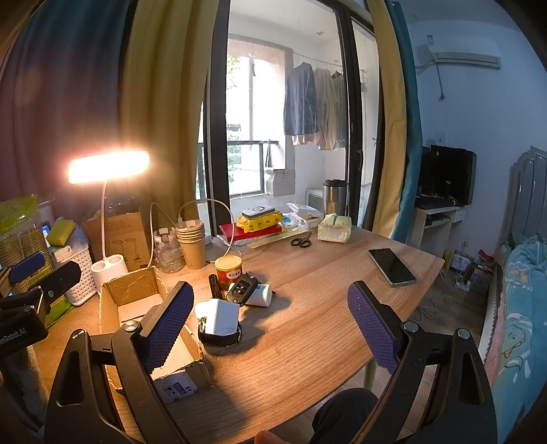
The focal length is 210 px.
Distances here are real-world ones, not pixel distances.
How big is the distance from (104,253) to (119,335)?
1.470 feet

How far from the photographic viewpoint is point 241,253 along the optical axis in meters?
0.588

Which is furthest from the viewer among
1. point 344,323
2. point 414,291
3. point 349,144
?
point 349,144

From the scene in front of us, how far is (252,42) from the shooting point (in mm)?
1317

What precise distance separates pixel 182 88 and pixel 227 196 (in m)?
0.426

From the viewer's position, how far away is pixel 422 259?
0.472 metres

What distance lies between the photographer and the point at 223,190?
30.17 inches

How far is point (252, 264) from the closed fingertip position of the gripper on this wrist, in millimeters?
408

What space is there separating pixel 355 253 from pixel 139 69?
79.2 centimetres

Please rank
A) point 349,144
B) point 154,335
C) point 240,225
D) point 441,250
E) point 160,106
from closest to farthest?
point 154,335 → point 160,106 → point 240,225 → point 349,144 → point 441,250

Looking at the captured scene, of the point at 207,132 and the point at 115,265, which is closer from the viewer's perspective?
the point at 115,265

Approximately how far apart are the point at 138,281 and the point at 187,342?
0.191 meters

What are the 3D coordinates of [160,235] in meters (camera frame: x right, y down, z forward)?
(-0.285, 0.032, 0.497)

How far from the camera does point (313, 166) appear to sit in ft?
8.654

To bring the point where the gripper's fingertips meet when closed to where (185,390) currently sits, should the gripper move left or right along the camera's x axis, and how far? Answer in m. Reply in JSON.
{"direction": "left", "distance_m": 0.106}

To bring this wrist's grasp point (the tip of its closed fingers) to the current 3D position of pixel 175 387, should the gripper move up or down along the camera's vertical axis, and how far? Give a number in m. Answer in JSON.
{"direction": "down", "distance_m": 0.158}

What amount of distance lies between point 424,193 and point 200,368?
185.2 centimetres

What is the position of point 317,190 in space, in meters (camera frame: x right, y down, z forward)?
(0.617, -0.434, 2.682)

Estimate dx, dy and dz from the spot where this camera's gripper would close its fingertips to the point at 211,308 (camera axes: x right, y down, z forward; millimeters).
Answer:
(-89, 91, 159)

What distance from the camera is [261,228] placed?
25.49 inches

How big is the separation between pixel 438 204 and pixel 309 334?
1.342 meters

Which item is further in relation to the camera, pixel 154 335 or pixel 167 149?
pixel 167 149

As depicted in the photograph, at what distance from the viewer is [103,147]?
391 mm

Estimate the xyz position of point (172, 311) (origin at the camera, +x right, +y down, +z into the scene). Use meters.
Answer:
(-0.046, 0.042, 0.086)

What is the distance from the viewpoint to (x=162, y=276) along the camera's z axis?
0.471 metres

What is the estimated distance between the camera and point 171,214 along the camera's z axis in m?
0.596

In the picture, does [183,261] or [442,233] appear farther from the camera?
[442,233]
